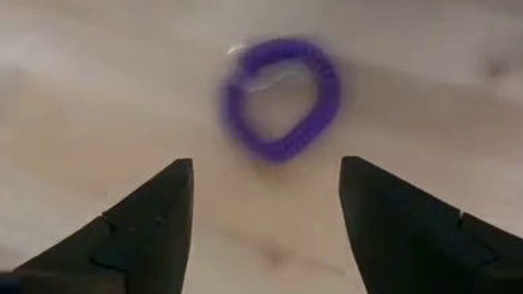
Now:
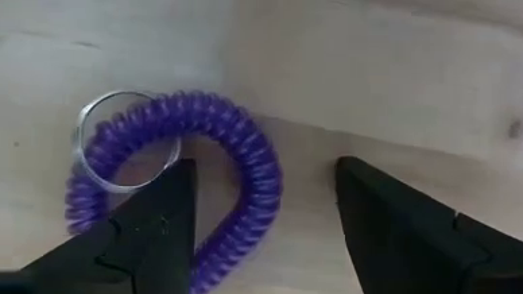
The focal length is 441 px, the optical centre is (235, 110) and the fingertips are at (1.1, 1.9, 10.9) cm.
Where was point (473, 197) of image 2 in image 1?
[466, 113]
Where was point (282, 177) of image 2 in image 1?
[343, 91]
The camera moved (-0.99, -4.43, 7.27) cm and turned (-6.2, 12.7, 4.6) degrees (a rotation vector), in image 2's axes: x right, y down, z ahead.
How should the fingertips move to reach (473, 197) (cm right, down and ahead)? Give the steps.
Same point in image 1: (466, 113)
Lens distortion: small
With the camera's turn undone = (466, 113) rotated by (6.2, -12.7, -4.6) degrees = (352, 53)
Shift in y = 53 - 197 = -144 px
Pixels from centre = 53 - 110 = -57 px
Depth = (focal length * move down - pixels from centre * move ahead) / shift = (441 * (-4.43) - (-57) * 7.27) / (-144) = (-1953.63 - (-414.39)) / (-144) = -1539.24 / (-144) = 10.7 cm
Right of the camera = (x - centre x) * depth / focal length = (473 - 235) * 10.7 / 441 = 5.8 cm
Down from the camera = (y - centre y) * depth / focal length = (197 - 110) * 10.7 / 441 = 2.1 cm
Offset = (right, down, depth) - fingertips = (5.8, 2.1, 10.7) - (1.1, 1.9, 10.9) = (4.7, 0.2, -0.2) cm
Between the fingers? maybe
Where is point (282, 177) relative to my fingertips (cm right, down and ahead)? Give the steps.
Same point in image 1: (343, 91)
Lens distortion: small
With the camera's turn undone = (343, 91) rotated by (6.2, -12.7, -4.6) degrees = (240, 39)
Shift in y = 39 - 177 = -138 px
Pixels from centre = 39 - 110 = -71 px
Depth = (focal length * move down - pixels from centre * move ahead) / shift = (441 * (-4.43) - (-71) * 7.27) / (-138) = (-1953.63 - (-516.17)) / (-138) = -1437.46 / (-138) = 10.4 cm
Right of the camera = (x - centre x) * depth / focal length = (282 - 235) * 10.4 / 441 = 1.1 cm
Down from the camera = (y - centre y) * depth / focal length = (177 - 110) * 10.4 / 441 = 1.6 cm
Offset = (right, down, depth) - fingertips = (1.1, 1.6, 10.4) - (1.1, 1.9, 10.9) = (0.0, -0.3, -0.5) cm
Between the fingers? yes
